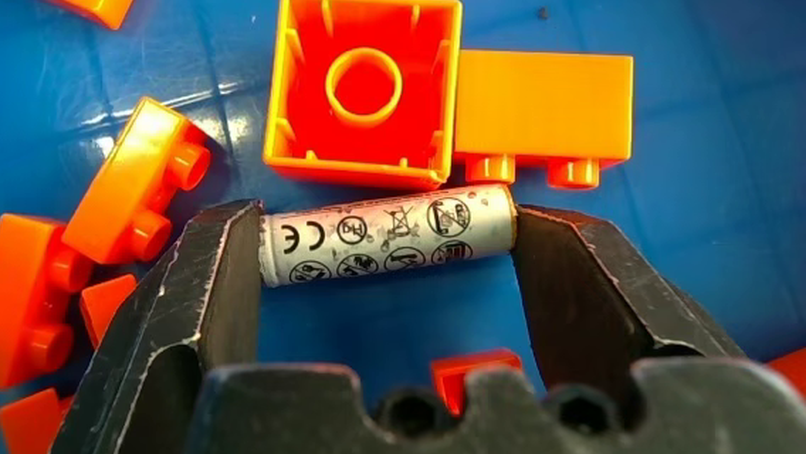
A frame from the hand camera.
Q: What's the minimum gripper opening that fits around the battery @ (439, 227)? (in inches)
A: Roughly 0.5 in.
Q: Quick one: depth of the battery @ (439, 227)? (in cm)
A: Approximately 10.1 cm.
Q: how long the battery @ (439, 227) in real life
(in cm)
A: Roughly 4.8 cm at its longest.
